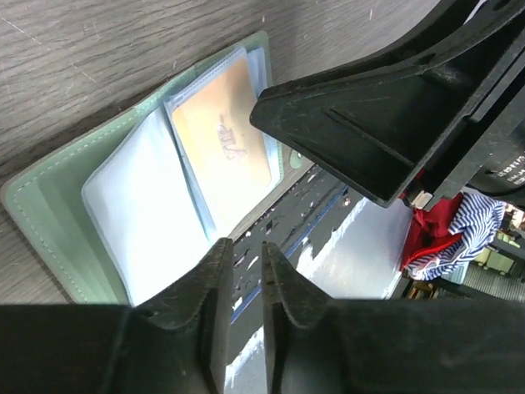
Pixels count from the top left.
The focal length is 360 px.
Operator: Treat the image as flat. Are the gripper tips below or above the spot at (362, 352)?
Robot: The gripper tips appear above the spot at (362, 352) in the image.
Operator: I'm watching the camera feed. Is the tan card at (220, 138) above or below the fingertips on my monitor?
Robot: In the image, the tan card at (220, 138) is above the fingertips.
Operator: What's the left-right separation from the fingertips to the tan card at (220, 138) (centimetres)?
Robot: Should be 1.4cm to the left.
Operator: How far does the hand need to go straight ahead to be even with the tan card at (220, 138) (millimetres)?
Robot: Close to 72mm.
